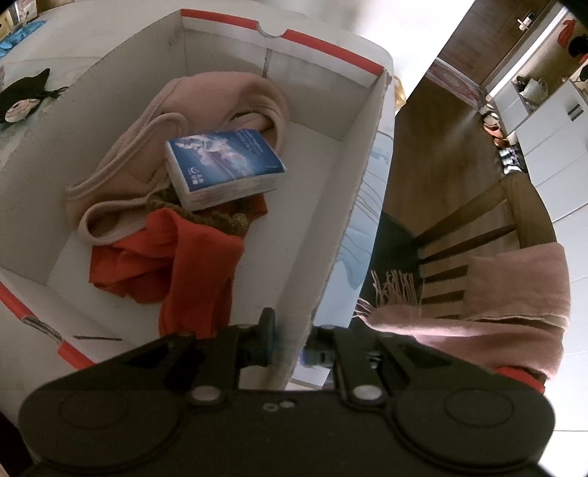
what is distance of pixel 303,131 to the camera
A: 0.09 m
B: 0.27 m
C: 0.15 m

B: 0.27 m

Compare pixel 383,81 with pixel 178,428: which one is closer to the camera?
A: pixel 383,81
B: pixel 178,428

B: pixel 178,428

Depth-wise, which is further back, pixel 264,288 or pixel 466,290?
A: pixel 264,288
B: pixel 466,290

B: pixel 466,290

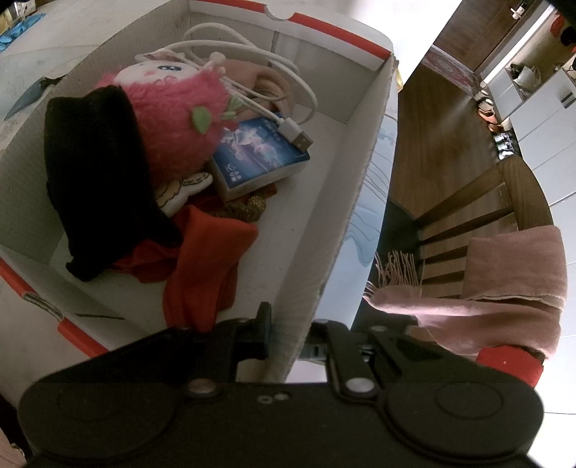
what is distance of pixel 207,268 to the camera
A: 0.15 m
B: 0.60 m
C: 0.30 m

A: 0.15 m

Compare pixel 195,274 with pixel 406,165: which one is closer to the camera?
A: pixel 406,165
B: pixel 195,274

B: pixel 195,274

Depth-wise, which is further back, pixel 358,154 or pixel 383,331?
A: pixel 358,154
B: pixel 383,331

A: pixel 358,154

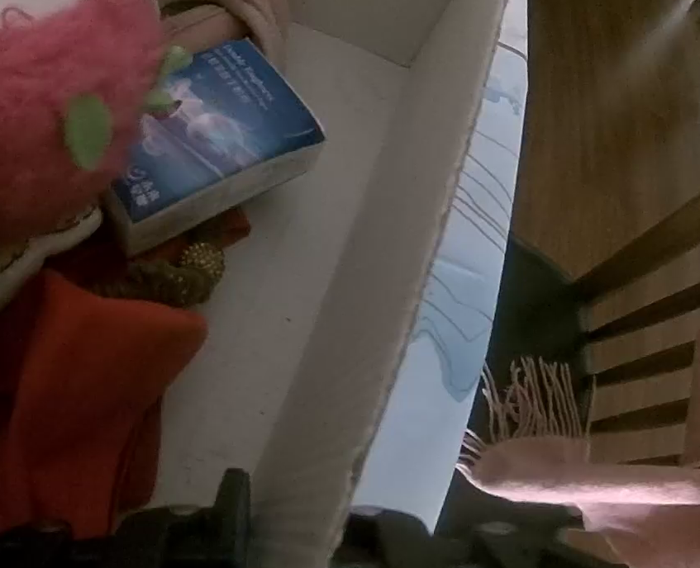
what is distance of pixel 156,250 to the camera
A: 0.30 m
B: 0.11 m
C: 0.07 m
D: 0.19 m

D: 0.19 m

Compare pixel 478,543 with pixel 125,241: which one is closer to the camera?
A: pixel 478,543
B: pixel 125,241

A: pixel 478,543

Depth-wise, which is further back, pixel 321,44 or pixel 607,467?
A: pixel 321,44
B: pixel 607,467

B: pixel 607,467

